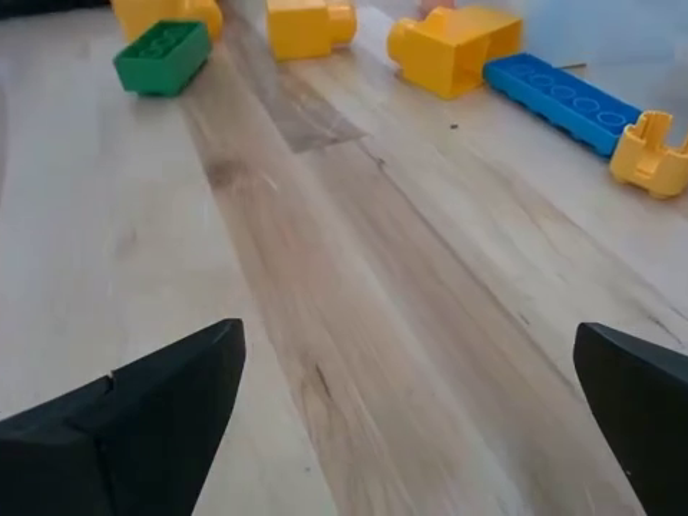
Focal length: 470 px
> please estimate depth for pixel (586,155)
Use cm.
~22.4 centimetres
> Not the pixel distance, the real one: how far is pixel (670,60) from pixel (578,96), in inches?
~1.7 inches
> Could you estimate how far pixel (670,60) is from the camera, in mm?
~214 millimetres
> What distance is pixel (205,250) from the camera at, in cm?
~18.9 centimetres
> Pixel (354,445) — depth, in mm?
~130 millimetres
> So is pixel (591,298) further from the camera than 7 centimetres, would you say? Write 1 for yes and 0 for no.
1
